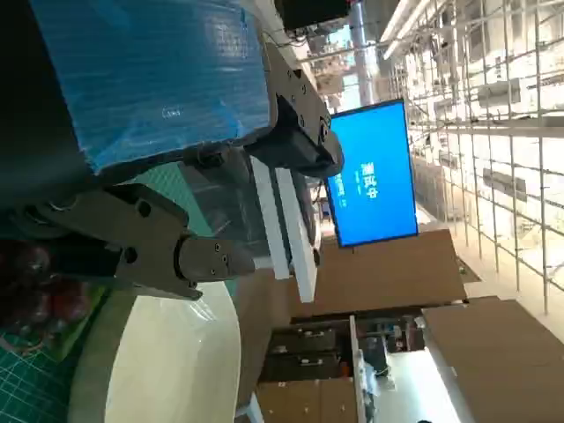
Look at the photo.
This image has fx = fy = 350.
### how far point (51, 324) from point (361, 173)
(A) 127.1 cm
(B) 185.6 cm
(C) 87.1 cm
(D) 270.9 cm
A

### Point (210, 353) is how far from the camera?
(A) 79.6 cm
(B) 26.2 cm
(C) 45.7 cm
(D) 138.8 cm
C

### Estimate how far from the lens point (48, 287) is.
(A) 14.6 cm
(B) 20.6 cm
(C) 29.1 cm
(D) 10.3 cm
B

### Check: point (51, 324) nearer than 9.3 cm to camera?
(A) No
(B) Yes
A

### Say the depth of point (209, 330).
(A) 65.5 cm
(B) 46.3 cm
B

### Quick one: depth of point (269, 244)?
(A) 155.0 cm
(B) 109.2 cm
A

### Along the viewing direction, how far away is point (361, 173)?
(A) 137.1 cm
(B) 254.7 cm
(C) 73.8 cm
A

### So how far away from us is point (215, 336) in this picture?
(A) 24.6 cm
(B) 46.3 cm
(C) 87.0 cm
B

